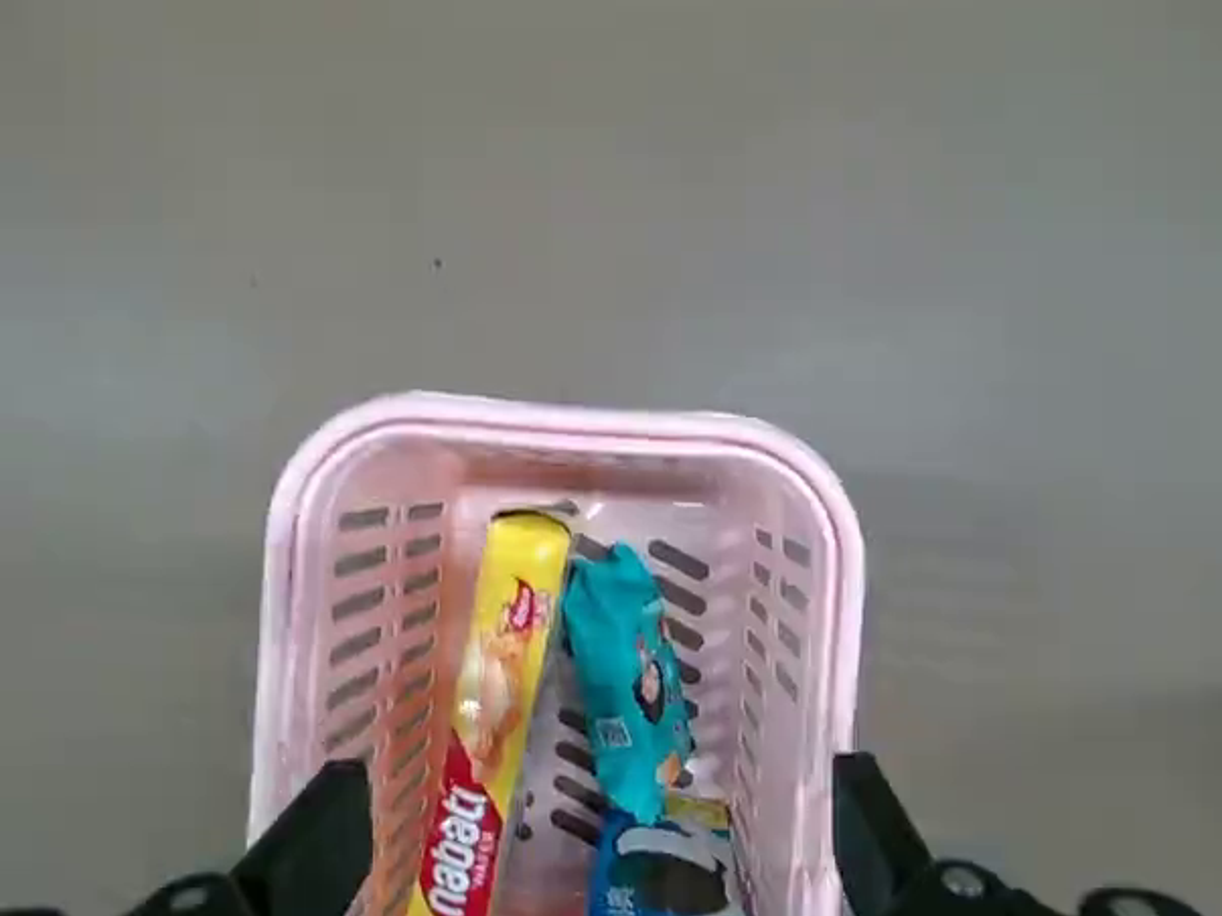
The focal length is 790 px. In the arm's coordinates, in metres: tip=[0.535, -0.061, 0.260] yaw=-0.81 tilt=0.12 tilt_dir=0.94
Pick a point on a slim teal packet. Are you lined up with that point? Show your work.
Slim teal packet: at (627, 673)
Going straight down, the gripper lands at: (646, 600)
Offset right in the image: about -0.008 m
Offset up in the image: about -0.031 m
Image right, in the arm's axes = (cos(yaw), sin(yaw)) = (cos(-0.81), sin(-0.81)) = (0.689, -0.724)
Image up, in the arm's axes = (-sin(yaw), cos(yaw)) = (0.724, 0.689)
Move = offset right * image right + offset up * image up = -0.008 * (0.689, -0.724) + (-0.031) * (0.724, 0.689) = (-0.028, -0.016) m
New position = tip + move = (0.535, -0.061) + (-0.028, -0.016) = (0.507, -0.077) m
Length of the move = sqrt((-0.028)^2 + (-0.016)^2) = 0.032 m
Lined up (within 0.02 m)? 0.032 >= 0.02, so no
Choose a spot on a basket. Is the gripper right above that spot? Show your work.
Basket: at (307, 586)
Going straight down, the gripper lands at: (646, 600)
Offset right in the image: about -0.112 m
Offset up in the image: about 0.021 m
Image right, in the arm's axes = (cos(yaw), sin(yaw)) = (cos(-0.81), sin(-0.81)) = (0.689, -0.724)
Image up, in the arm's axes = (-sin(yaw), cos(yaw)) = (0.724, 0.689)
Move = offset right * image right + offset up * image up = -0.112 * (0.689, -0.724) + 0.021 * (0.724, 0.689) = (-0.062, 0.096) m
New position = tip + move = (0.535, -0.061) + (-0.062, 0.096) = (0.473, 0.035) m
Length of the move = sqrt((-0.062)^2 + 0.096^2) = 0.114 m
Lined up (within 0.02 m)? 0.114 >= 0.02, so no
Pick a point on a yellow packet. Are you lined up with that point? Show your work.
Yellow packet: at (487, 767)
Going straight down, the gripper lands at: (646, 600)
Offset right in the image: about -0.062 m
Offset up in the image: about -0.057 m
Image right, in the arm's axes = (cos(yaw), sin(yaw)) = (cos(-0.81), sin(-0.81)) = (0.689, -0.724)
Image up, in the arm's axes = (-sin(yaw), cos(yaw)) = (0.724, 0.689)
Move = offset right * image right + offset up * image up = -0.062 * (0.689, -0.724) + (-0.057) * (0.724, 0.689) = (-0.084, 0.006) m
New position = tip + move = (0.535, -0.061) + (-0.084, 0.006) = (0.451, -0.055) m
Length of the move = sqrt((-0.084)^2 + 0.006^2) = 0.084 m
Lined up (within 0.02 m)? 0.084 >= 0.02, so no
